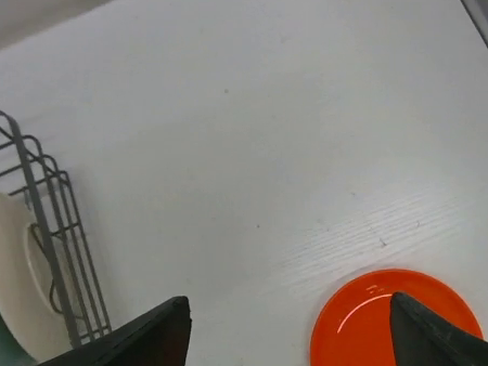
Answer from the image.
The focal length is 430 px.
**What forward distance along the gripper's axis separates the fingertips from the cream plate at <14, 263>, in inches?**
4.2 inches.

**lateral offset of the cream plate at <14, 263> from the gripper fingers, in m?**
Probably 0.203 meters left.

